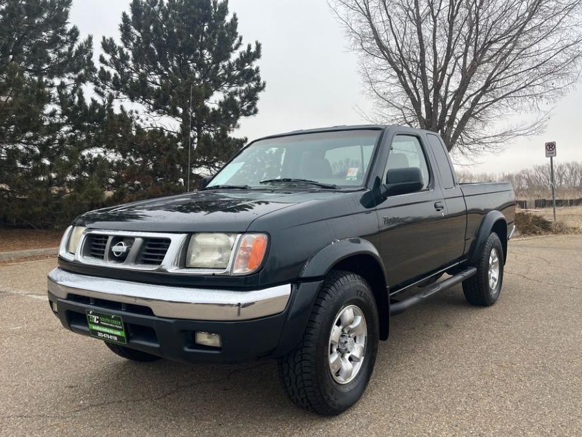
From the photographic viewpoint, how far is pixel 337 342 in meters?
2.69

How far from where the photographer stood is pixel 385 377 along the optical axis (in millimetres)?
3180

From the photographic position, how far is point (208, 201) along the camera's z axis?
2.98 metres

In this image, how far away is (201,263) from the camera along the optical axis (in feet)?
7.65

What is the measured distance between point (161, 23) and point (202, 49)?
1.55m

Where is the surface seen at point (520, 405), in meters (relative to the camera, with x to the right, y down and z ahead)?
(1.36, 1.11, 2.70)

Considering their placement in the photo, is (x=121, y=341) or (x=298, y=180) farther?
(x=298, y=180)

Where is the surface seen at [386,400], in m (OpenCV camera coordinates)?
(0.59, 1.13, 2.82)

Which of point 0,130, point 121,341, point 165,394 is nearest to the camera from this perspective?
point 121,341

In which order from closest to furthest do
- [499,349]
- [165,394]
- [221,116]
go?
[165,394] → [499,349] → [221,116]

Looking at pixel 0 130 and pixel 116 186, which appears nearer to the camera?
pixel 0 130

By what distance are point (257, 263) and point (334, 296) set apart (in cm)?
53

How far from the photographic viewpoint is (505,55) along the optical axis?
17.0 m

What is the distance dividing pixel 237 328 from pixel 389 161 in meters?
1.94

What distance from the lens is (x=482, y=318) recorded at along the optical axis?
461 cm

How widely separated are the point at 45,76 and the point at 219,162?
17.1ft

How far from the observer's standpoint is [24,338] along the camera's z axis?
4.14 meters

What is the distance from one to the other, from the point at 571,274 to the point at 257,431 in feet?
20.4

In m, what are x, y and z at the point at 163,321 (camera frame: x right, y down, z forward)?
(-0.62, 0.51, 2.25)

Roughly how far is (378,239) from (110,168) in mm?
10716

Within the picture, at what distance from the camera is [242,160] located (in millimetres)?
4102

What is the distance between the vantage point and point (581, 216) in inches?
806

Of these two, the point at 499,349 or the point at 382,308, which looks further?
the point at 499,349
